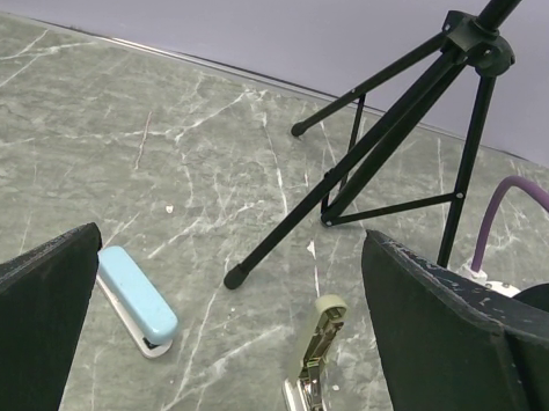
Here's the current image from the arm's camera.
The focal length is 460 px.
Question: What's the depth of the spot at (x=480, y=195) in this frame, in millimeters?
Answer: 760 mm.

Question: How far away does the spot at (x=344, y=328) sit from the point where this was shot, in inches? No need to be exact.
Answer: 20 in.

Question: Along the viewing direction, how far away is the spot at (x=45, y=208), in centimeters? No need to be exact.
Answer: 46 cm.

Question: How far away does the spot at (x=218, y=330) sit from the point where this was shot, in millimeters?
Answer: 452 mm.

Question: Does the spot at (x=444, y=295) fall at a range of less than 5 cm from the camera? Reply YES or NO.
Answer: NO.

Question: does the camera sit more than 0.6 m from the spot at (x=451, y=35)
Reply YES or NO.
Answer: NO.

